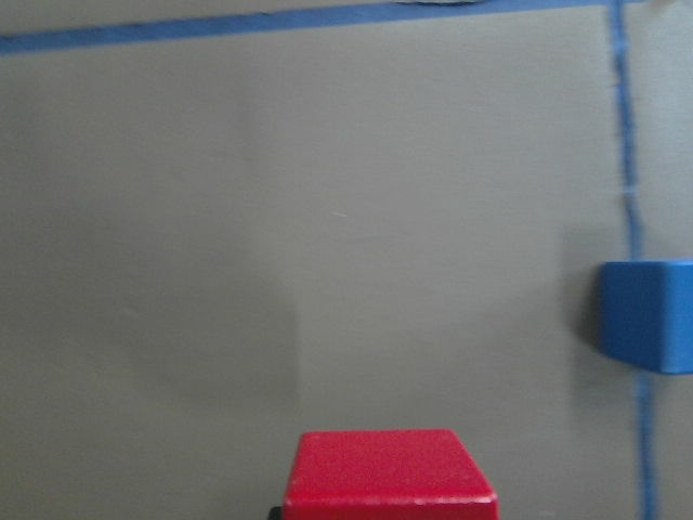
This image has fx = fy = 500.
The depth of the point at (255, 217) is 25 centimeters.
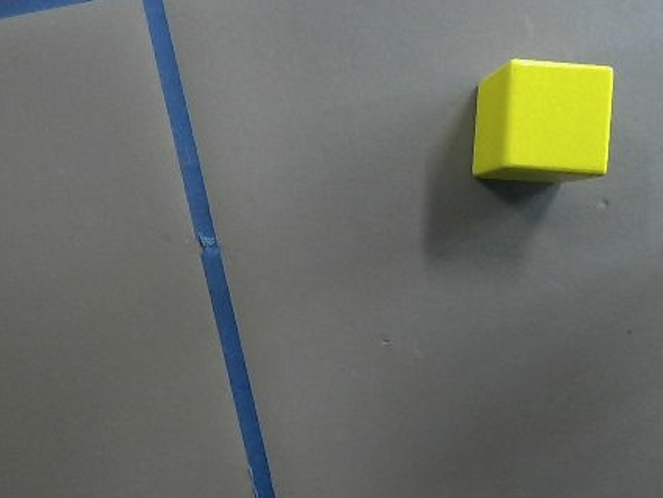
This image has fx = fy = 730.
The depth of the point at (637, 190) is 39 centimeters.
